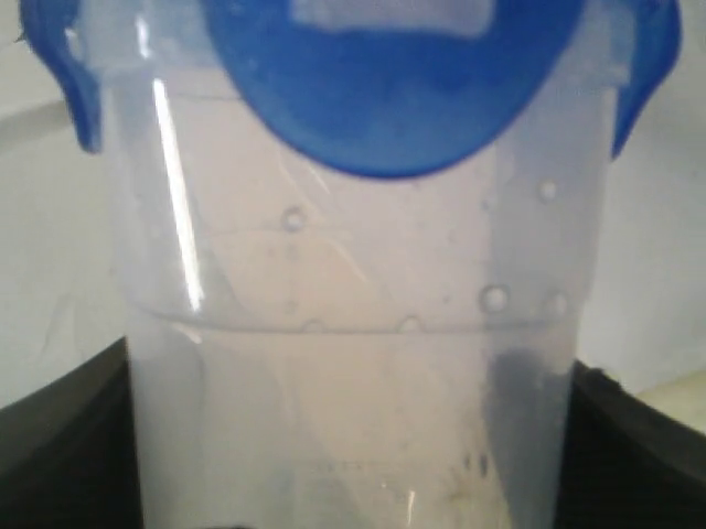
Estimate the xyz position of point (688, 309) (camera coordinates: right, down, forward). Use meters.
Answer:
(0.098, 0.020, 0.158)

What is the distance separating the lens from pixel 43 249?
546 mm

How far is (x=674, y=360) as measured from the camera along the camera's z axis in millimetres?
170

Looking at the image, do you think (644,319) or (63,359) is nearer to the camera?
(644,319)

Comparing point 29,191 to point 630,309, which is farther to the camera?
point 29,191

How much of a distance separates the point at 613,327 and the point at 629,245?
3.5 cm

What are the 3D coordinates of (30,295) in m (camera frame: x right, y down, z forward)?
(-0.305, 0.054, 0.523)

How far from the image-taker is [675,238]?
0.495 ft

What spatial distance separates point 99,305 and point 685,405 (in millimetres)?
503

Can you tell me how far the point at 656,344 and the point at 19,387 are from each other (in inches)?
19.98

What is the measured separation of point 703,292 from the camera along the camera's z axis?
0.499 ft

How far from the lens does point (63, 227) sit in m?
0.562

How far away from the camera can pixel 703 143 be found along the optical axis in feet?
0.446

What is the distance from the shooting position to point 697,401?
0.174m

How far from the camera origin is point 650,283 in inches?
6.48

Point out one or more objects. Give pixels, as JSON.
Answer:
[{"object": "container", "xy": [353, 332]}, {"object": "lid", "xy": [375, 99]}]

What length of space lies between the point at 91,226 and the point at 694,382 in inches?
21.80
